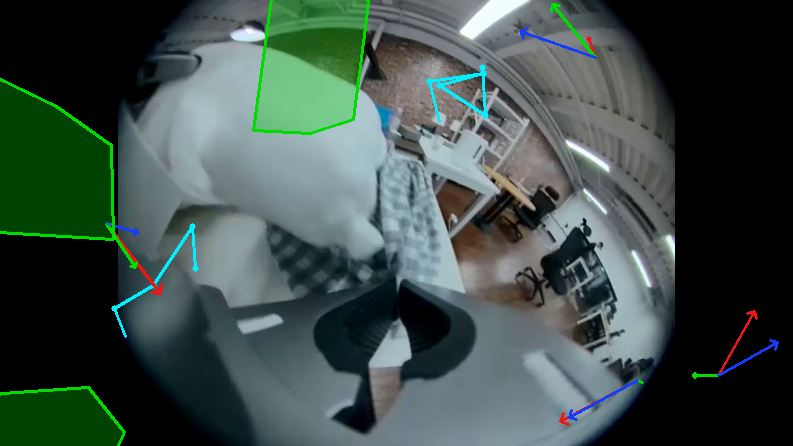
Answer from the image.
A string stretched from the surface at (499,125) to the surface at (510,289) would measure 3.23 meters.
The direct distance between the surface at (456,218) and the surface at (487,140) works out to 2.23 meters.
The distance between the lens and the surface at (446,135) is 2.22 meters.
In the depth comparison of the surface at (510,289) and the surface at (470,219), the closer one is the surface at (510,289).
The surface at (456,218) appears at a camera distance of 1.80 meters.
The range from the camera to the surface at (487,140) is 2.42 meters.
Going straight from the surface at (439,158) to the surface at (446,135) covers 2.03 meters.
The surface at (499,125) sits 2.15 meters from the camera.
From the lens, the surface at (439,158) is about 0.75 meters away.
